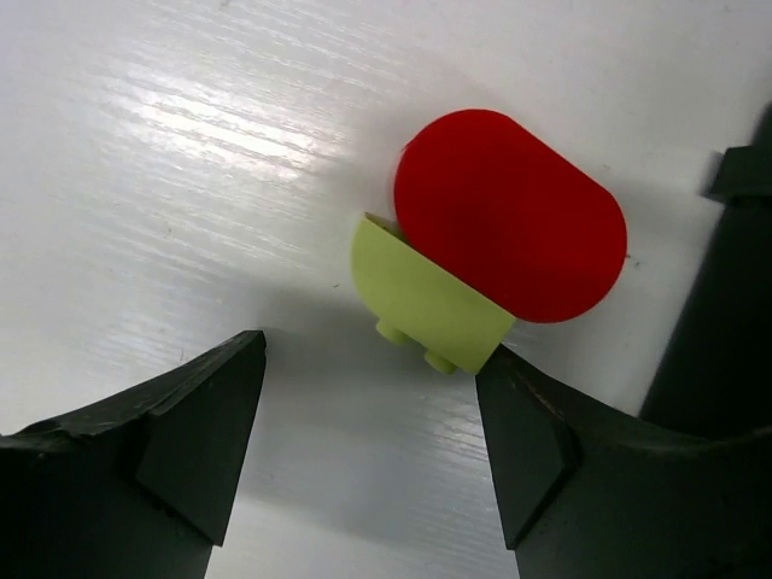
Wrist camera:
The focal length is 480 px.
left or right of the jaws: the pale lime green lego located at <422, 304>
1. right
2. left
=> 1
